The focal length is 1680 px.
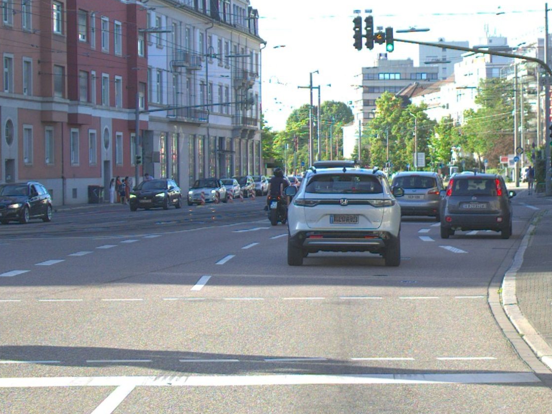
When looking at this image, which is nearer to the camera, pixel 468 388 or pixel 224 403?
pixel 224 403

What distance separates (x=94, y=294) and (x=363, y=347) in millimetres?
6095

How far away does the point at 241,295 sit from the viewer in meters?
19.7

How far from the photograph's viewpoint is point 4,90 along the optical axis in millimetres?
79201

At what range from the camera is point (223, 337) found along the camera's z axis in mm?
15076

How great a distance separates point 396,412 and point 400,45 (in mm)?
47540

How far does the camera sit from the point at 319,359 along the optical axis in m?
13.4

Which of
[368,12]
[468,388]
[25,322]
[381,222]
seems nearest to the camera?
[468,388]

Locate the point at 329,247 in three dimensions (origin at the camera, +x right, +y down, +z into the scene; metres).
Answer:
(0.82, 0.62, 25.94)

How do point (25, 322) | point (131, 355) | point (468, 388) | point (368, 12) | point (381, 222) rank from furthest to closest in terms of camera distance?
1. point (368, 12)
2. point (381, 222)
3. point (25, 322)
4. point (131, 355)
5. point (468, 388)

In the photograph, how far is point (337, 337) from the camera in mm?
15218

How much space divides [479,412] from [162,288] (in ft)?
33.9

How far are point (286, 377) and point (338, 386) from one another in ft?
1.81

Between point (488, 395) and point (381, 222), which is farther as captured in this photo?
point (381, 222)

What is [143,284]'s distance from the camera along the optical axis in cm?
2152

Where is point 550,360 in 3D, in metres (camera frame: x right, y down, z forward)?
(2.22, 1.23, 13.61)

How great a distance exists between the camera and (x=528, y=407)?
431 inches

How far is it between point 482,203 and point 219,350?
984 inches

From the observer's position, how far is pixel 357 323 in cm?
1646

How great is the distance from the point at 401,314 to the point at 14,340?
457 cm

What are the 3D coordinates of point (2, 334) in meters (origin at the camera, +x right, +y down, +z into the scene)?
(-2.44, 1.12, 15.04)

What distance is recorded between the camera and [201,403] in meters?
11.0

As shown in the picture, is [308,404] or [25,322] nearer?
[308,404]
